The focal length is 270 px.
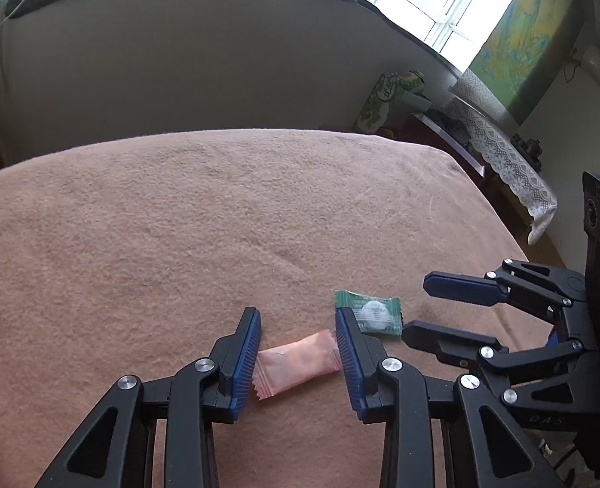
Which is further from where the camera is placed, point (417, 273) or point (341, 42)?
point (341, 42)

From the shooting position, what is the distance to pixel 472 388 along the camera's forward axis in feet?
0.198

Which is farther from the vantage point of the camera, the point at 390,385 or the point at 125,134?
the point at 125,134

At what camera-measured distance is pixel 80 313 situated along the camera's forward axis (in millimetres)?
91

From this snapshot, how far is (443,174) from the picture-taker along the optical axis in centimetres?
33.3

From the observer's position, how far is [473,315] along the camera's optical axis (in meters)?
0.186

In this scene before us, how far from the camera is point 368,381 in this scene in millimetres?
72

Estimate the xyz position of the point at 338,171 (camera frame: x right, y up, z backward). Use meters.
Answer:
(0.035, 0.065, -0.230)

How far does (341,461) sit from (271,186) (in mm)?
176

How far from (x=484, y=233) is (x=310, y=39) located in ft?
1.995

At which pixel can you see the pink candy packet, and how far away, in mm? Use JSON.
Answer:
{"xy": [294, 363], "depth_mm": 119}

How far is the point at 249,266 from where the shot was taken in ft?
0.469

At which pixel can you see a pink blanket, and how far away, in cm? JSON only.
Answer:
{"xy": [219, 228], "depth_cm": 15.0}

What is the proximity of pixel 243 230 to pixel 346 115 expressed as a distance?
2.764 feet

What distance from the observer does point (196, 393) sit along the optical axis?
0.063 metres

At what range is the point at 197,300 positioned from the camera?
0.121 metres

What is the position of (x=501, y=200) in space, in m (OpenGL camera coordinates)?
(1.111, 0.242, -1.137)

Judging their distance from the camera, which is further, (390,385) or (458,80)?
(458,80)

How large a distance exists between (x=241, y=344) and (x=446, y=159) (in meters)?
0.428
